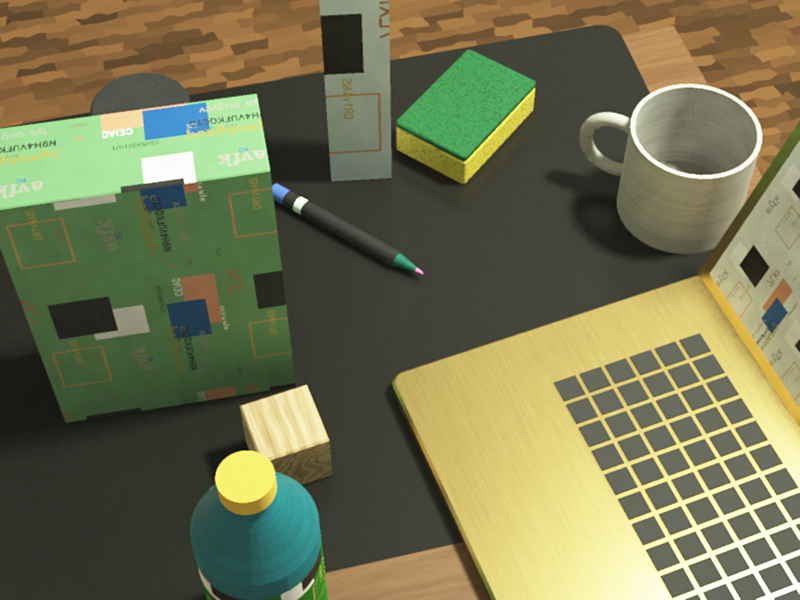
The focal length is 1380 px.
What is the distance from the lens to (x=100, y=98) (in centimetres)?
97.9

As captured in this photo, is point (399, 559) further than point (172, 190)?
Yes

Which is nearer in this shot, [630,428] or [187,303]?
[187,303]

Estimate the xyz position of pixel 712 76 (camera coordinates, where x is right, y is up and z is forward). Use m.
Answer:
(0.505, 0.361, 2.235)

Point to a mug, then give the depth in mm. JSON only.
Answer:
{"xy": [684, 145], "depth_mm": 1048}

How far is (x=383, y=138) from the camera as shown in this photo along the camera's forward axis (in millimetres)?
1022

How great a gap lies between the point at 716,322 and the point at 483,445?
19.2 cm

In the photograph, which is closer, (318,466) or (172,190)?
(172,190)

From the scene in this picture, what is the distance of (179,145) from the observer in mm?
782

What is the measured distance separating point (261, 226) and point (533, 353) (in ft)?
0.772

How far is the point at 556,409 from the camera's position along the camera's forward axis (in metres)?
0.918

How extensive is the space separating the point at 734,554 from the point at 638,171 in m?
0.279

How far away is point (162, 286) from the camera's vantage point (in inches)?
32.77

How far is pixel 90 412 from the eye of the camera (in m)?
0.923

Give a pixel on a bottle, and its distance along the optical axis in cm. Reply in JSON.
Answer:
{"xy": [257, 535], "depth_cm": 71.2}

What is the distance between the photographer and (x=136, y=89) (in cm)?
98.4

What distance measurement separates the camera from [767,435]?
905 millimetres

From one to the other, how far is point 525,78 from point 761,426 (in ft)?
1.104

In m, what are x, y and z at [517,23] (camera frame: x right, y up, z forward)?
(0.197, 0.462, 2.314)
